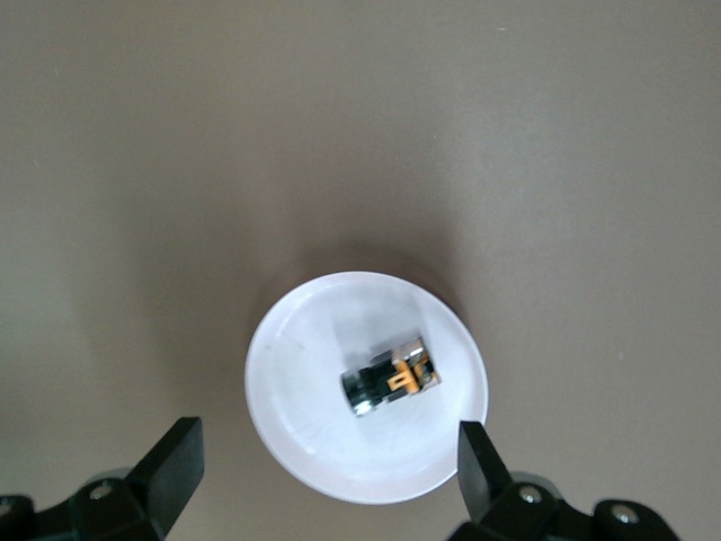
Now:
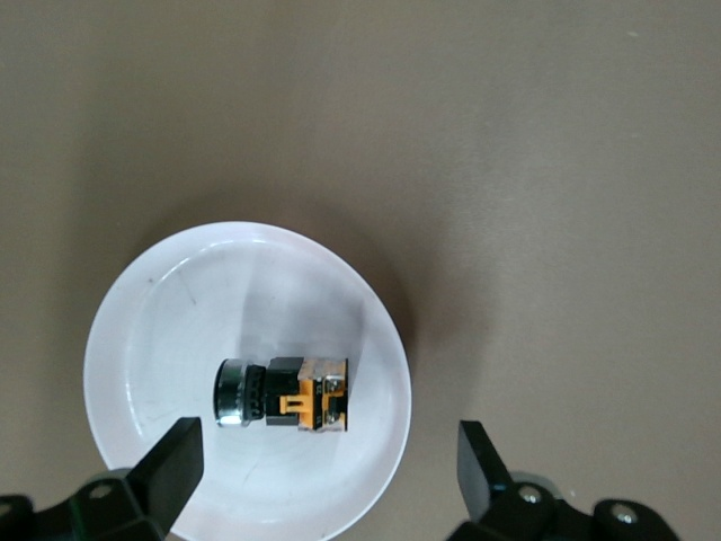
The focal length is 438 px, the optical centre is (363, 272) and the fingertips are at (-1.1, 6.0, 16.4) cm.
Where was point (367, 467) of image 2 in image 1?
[469, 401]
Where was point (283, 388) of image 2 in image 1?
[387, 374]
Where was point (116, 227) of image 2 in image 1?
[228, 323]
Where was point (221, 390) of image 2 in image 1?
[349, 393]
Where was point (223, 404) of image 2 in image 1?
[354, 401]
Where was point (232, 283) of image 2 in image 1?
[321, 323]
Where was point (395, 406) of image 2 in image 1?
[467, 353]
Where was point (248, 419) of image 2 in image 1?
[374, 404]
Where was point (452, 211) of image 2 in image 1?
[440, 206]
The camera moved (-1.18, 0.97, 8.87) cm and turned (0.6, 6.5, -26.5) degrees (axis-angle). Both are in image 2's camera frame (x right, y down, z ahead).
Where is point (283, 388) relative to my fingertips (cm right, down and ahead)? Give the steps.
Same point in image 1: (387, 374)
Lens distortion: small
With the camera's turn undone = (387, 374) rotated by (-0.6, -6.5, 26.5) degrees = (289, 368)
Disparity in y = 368 − 388 = -20 px
Pixels from centre = 368 − 272 = 96 px
Depth = (focal length × move down − pixels from centre × move ahead) ÷ disparity = (438 × 0.97 − 96 × 8.87) ÷ (-20) = (424.86 − 851.52) ÷ (-20) = -426.66 ÷ (-20) = 21.3 cm
Right of the camera = (x − centre x) × depth ÷ focal length = (283 − 363) × 21.3 ÷ 438 = -3.9 cm
Down from the camera = (y − centre y) × depth ÷ focal length = (388 − 272) × 21.3 ÷ 438 = 5.6 cm
Offset = (right, down, depth) − fingertips = (-3.9, 5.6, 21.3) − (-1.1, 6.0, 16.4) = (-2.8, -0.4, 4.9) cm
If I closed now, would that point be between the fingertips? no
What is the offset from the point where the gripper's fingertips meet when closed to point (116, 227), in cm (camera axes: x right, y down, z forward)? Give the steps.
Same point in image 1: (228, 323)
Lens distortion: small
With the camera's turn undone = (228, 323) rotated by (-0.6, -6.5, 26.5) degrees = (163, 250)
Disparity in x = 163 − 116 = 47 px
Pixels from centre = 163 − 363 = -200 px
Depth = (focal length × move right − pixels from centre × move ahead) ÷ disparity = (438 × (-1.18) − (-200) × 8.87) ÷ 47 = (-516.84 − (-1774)) ÷ 47 = 1257.16 ÷ 47 = 26.7 cm
Right of the camera ≈ -15.3 cm
Down from the camera ≈ -2.8 cm
Offset = (right, down, depth) − fingertips = (-15.3, -2.8, 26.7) − (-1.1, 6.0, 16.4) = (-14.2, -8.8, 10.3) cm
If I closed now, would that point be between the fingertips? no
